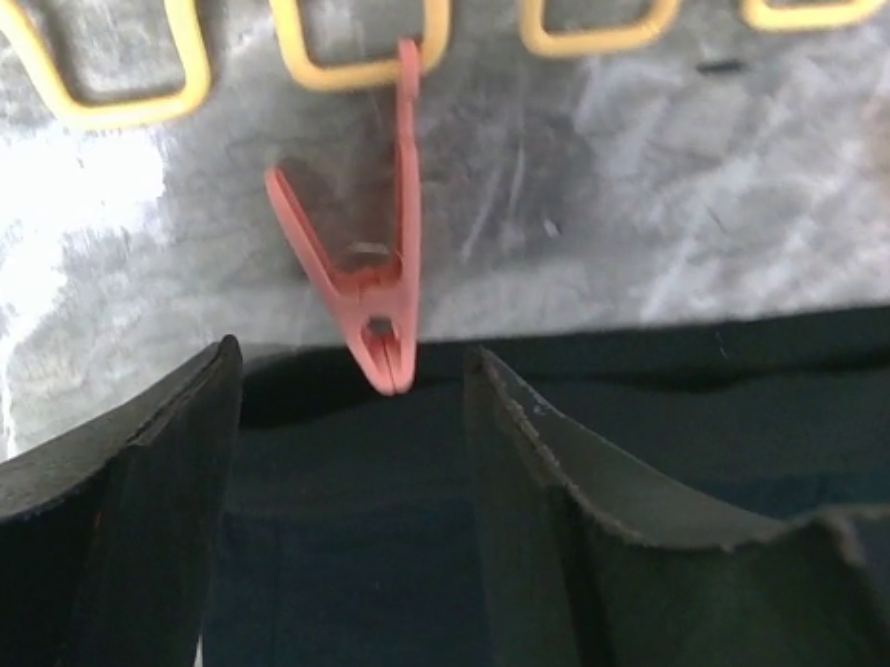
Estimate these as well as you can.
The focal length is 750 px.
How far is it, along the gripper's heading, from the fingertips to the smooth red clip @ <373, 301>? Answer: about 0.7 inches
